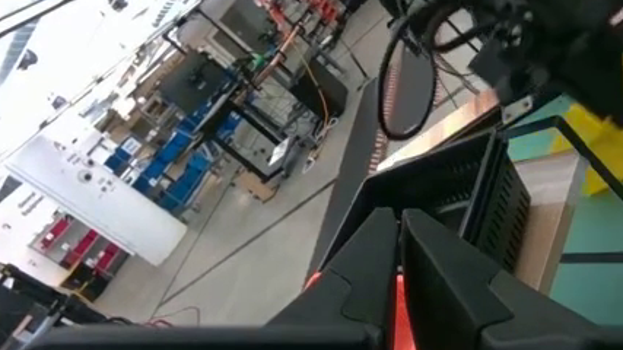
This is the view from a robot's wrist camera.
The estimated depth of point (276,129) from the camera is 501.7 centimeters.
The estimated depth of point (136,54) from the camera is 499.4 centimeters.
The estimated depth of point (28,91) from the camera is 470.4 centimeters.
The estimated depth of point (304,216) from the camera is 361.8 centimeters.
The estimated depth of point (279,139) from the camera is 499.8 centimeters.
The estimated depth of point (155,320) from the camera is 475.1 centimeters.
